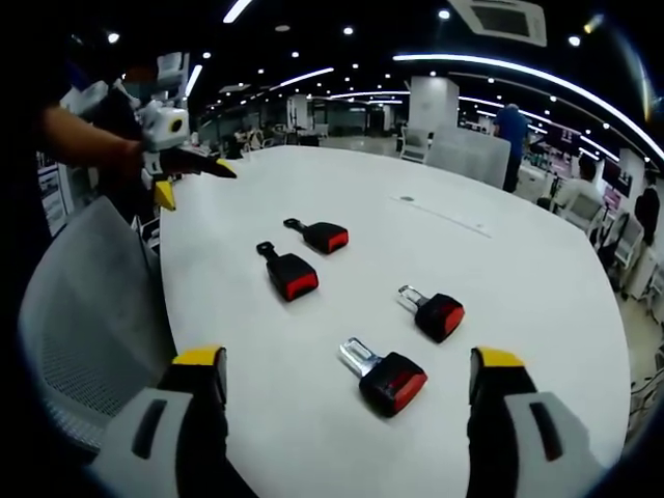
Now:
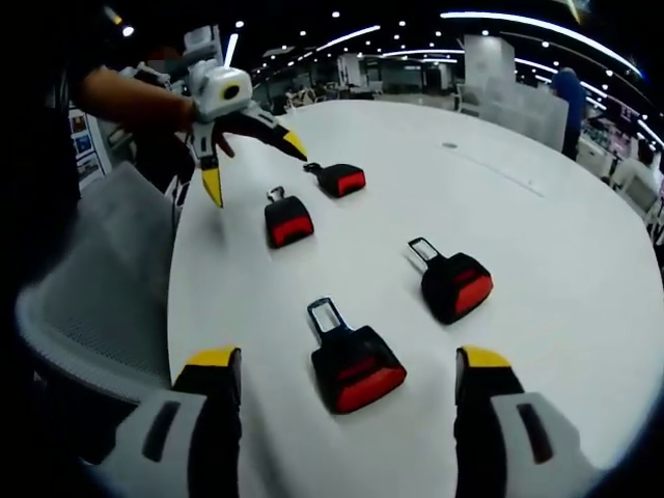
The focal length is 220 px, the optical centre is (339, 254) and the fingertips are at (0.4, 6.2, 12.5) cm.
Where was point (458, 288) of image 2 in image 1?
[444, 317]
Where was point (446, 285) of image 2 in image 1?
[435, 316]
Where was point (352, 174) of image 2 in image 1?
[338, 234]
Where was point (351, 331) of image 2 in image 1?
[382, 358]
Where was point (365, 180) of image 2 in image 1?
[348, 237]
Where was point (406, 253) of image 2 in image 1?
[397, 299]
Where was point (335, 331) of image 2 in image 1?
[369, 360]
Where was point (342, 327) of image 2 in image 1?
[373, 356]
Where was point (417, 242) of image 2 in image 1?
[404, 289]
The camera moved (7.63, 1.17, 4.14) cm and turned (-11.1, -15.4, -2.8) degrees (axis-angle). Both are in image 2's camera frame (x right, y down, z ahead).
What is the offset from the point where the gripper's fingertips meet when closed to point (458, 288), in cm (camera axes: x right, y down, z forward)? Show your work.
In image 1: (444, 317)
Lens distortion: too large to triangulate
Estimated depth ~ 13.6 cm
Right of the camera ~ 8.3 cm
Down from the camera ~ 2.4 cm
From the fingertips = (right, down, depth) - fingertips = (8.3, 2.4, 13.6) - (0.4, 6.2, 12.5) = (7.9, -3.8, 1.1) cm
Between the fingers? no
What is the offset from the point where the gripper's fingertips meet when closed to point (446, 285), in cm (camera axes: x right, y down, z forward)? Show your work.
In image 1: (435, 316)
Lens distortion: too large to triangulate
Estimated depth ~ 14.2 cm
Right of the camera ~ 7.6 cm
Down from the camera ~ 2.2 cm
From the fingertips = (right, down, depth) - fingertips = (7.6, 2.2, 14.2) - (0.4, 6.2, 12.5) = (7.2, -4.0, 1.7) cm
Between the fingers? no
